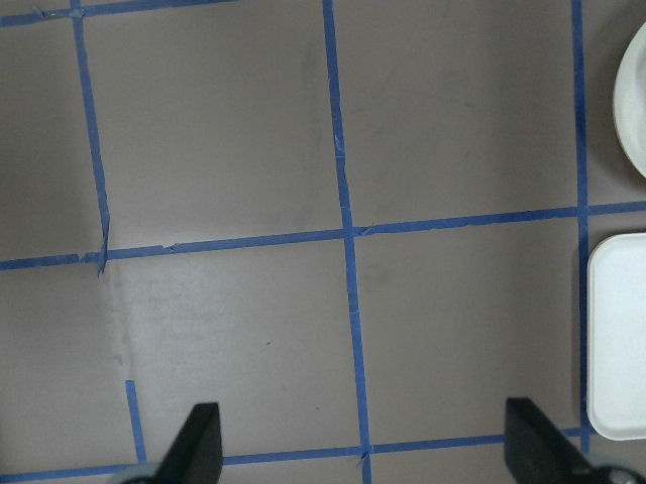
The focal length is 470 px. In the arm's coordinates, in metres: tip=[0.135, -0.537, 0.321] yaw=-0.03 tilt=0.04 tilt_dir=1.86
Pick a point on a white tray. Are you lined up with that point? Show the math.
White tray: pixel (618, 262)
Spot straight below the gripper: (341, 274)
Offset right in the picture ≈ 0.285 m
Offset up in the picture ≈ 0.008 m
Picture right, in the arm's axes = (cos(yaw), sin(yaw)) = (cos(-0.03), sin(-0.03)) = (1.000, -0.030)
Picture up, in the arm's axes = (-sin(yaw), cos(yaw)) = (0.030, 1.000)
Move = offset right × picture right + offset up × picture up = 0.285 × (1.000, -0.030) + 0.008 × (0.030, 1.000) = (0.285, -0.001) m
New position = tip + move = (0.135, -0.537) + (0.285, -0.001) = (0.420, -0.538) m
Distance to move = √(0.285² + (-0.001)²) = 0.285 m
Lined up (within 0.02 m)? 0.285 ≥ 0.02, so no
